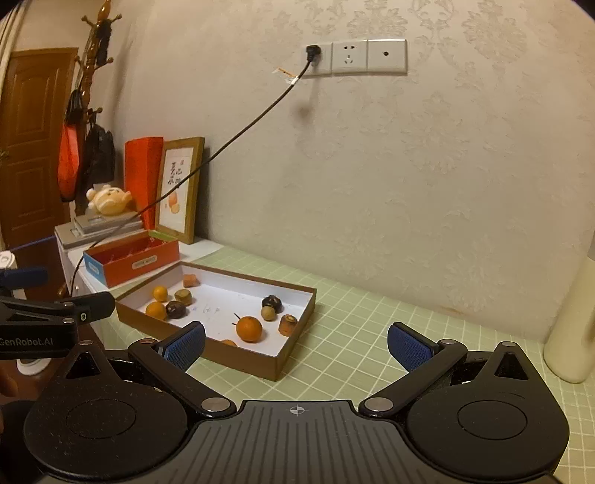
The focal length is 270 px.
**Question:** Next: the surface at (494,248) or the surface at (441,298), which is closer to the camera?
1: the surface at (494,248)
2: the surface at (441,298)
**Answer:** 1

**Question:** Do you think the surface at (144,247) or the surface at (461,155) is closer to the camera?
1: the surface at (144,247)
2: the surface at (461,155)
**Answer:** 2

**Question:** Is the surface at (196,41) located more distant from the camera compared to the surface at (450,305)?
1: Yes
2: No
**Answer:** 1

